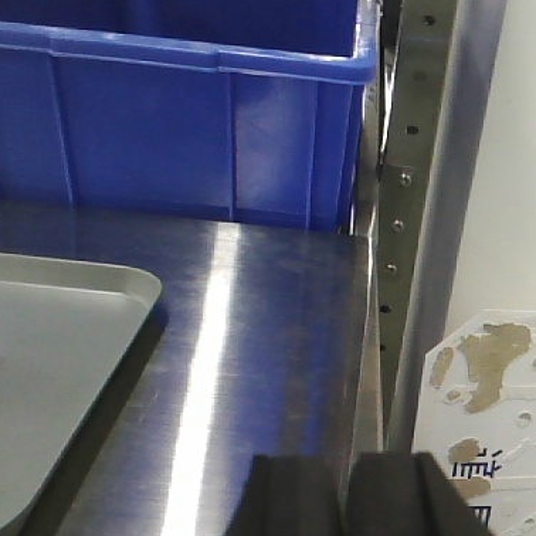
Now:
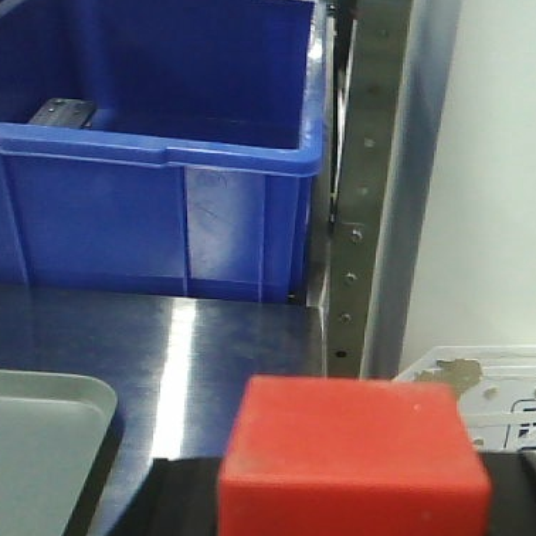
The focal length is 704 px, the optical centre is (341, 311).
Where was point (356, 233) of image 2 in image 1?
[406, 176]
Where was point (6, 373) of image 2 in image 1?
[48, 261]
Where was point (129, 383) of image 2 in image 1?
[174, 284]
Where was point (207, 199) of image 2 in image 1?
[257, 113]
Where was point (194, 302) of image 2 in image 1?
[240, 226]
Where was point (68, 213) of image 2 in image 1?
[116, 126]
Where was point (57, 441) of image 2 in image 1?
[98, 323]
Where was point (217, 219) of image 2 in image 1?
[266, 136]
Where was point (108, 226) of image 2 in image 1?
[155, 141]
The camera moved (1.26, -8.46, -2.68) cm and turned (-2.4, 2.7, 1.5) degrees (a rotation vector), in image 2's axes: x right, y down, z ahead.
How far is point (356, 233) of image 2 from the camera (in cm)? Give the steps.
Match in image 1: (406, 176)
Lens distortion: small
Corrected for the turn = (406, 176) rotated by (2.4, -2.7, -1.5) degrees = (369, 144)
Parallax in y = 144 - 233 = -89 px
Pixels from centre = 144 - 311 = -167 px
Depth = (focal length · move down - pixels from centre · move ahead) / parallax = (704 · (-8.46) - (-167) · (-2.68)) / (-89) = (-5955.84 - 447.56) / (-89) = -6403.4 / (-89) = 71.9 cm
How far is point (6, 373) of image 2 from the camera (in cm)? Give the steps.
Match in image 1: (48, 261)
Lens distortion: small
Corrected for the turn = (48, 261) rotated by (2.4, -2.7, -1.5) degrees = (5, 238)
Parallax in y = 238 - 373 = -135 px
Pixels from centre = 238 - 311 = -73 px
Depth = (focal length · move down - pixels from centre · move ahead) / parallax = (704 · (-8.46) - (-73) · (-2.68)) / (-135) = (-5955.84 - 195.64) / (-135) = -6151.48 / (-135) = 45.6 cm
